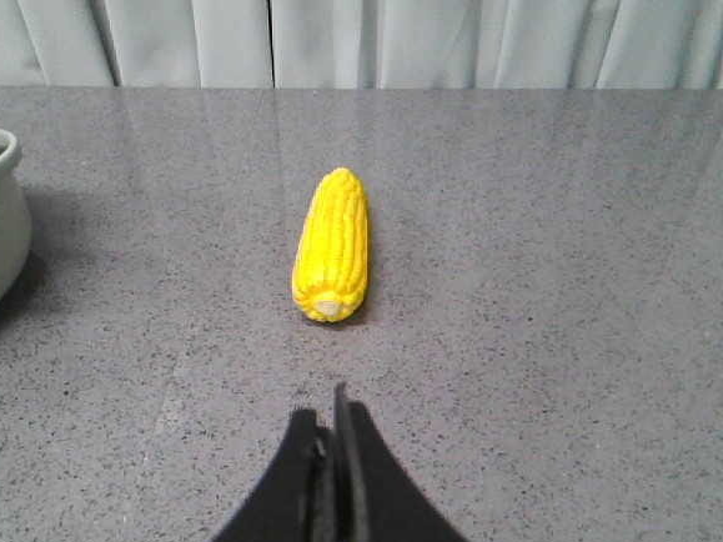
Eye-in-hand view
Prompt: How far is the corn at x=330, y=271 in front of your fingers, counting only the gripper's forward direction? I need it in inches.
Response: approximately 11 inches

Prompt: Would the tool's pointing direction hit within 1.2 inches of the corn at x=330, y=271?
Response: nope

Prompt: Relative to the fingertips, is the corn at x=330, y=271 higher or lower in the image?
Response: higher

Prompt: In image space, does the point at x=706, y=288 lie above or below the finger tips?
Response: above

